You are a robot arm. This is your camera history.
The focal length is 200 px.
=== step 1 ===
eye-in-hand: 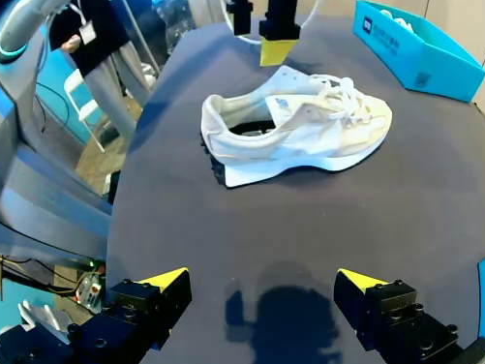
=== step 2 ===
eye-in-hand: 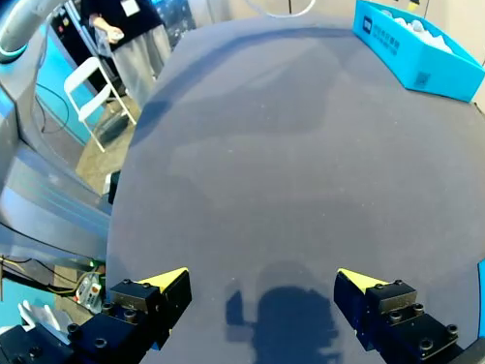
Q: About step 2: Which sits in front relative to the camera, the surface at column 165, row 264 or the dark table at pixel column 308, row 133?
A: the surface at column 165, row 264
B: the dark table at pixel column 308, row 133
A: A
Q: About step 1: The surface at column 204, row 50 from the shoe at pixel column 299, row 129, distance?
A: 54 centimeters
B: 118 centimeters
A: A
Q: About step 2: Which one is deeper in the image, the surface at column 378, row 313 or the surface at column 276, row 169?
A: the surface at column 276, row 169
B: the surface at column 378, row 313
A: A
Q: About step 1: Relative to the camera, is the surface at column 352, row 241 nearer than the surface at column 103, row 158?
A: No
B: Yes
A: B
